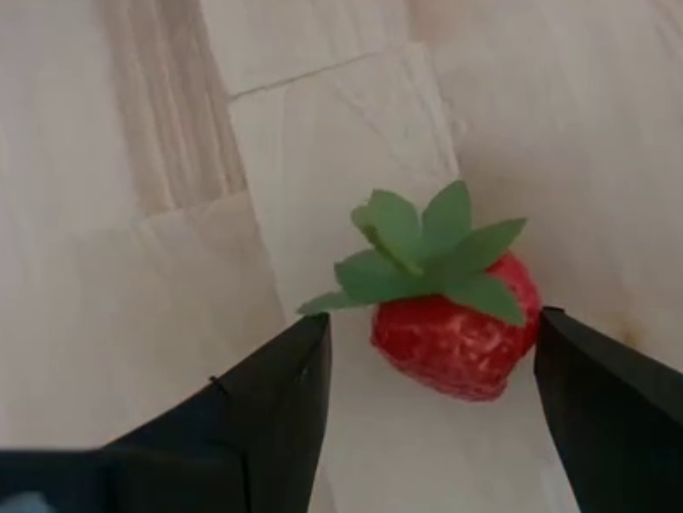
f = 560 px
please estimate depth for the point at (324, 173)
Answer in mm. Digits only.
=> 123
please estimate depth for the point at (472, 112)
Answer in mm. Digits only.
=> 115
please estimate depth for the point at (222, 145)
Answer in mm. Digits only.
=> 127
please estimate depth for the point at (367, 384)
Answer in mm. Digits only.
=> 124
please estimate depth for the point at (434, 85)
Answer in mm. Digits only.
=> 116
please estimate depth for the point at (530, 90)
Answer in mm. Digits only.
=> 113
